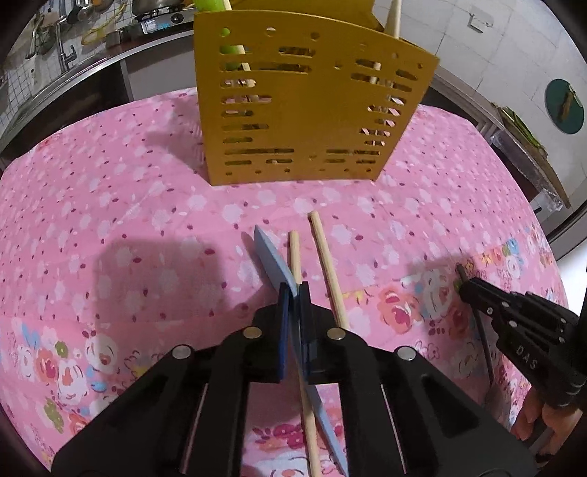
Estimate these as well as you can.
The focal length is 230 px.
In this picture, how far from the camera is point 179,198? I'd estimate 154 millimeters.
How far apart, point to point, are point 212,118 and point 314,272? About 116 millimeters.
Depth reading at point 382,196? I'd estimate 189 millimeters.
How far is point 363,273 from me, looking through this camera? Somewhere near 149 millimeters.
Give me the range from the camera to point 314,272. Depth: 144 millimeters.
